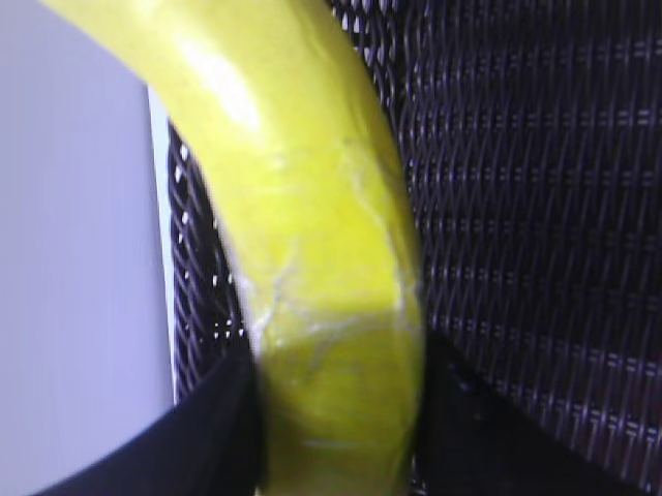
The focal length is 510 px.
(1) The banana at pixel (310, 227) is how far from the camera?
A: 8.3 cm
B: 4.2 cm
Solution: A
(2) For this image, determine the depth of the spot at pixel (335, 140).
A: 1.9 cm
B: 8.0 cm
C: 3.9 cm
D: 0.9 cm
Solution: B
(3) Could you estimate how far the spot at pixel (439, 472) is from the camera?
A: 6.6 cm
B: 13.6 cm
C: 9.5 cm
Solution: C
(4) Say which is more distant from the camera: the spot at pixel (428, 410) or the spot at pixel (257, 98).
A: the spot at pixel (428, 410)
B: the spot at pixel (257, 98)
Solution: A
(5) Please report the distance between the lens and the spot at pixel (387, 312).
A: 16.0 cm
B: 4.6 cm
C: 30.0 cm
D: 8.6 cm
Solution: D
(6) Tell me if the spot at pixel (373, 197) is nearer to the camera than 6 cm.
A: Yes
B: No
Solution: B
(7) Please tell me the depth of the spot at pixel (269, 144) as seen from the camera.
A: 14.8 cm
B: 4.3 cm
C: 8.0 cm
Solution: C
